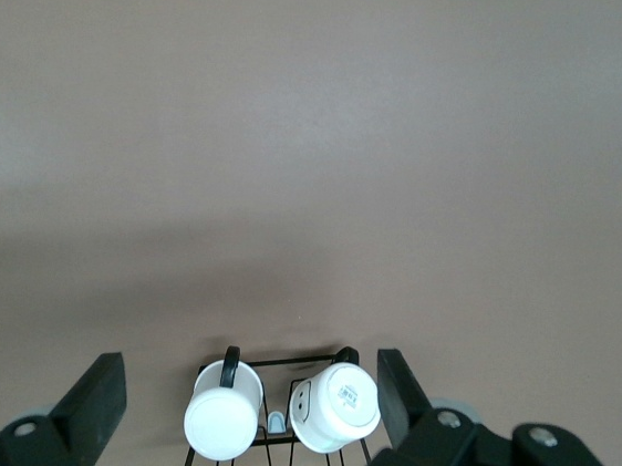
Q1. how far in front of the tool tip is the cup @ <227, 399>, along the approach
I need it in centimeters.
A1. ~32.0 centimetres

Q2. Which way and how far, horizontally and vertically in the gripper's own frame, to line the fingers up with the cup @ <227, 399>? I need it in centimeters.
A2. 4.9 centimetres to the left; 21.2 centimetres down

